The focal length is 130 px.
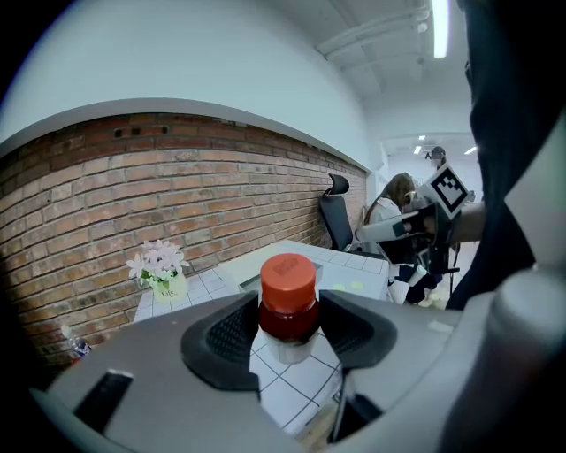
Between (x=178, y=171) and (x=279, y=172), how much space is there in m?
0.566

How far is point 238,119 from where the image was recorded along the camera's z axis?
0.509 m

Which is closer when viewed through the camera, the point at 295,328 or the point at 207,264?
the point at 295,328

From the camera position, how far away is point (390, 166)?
371.5 cm

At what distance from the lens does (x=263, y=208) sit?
756 millimetres

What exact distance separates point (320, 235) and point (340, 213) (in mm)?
277

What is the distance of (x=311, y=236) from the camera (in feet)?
3.711

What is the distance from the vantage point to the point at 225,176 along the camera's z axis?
58.2 centimetres

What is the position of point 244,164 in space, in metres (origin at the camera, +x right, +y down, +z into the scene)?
(-0.210, -0.323, 0.642)

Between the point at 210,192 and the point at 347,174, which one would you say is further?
the point at 347,174

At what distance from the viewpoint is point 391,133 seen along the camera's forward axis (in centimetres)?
177.7

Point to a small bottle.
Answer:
(286,310)

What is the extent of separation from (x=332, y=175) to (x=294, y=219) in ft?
1.563

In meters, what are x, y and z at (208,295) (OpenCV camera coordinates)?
(-0.258, 0.236, 0.382)

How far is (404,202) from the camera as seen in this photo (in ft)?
2.413

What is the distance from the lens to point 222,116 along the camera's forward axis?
46.1 cm

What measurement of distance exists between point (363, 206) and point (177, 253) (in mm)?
2733

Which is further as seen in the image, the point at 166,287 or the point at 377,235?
the point at 166,287
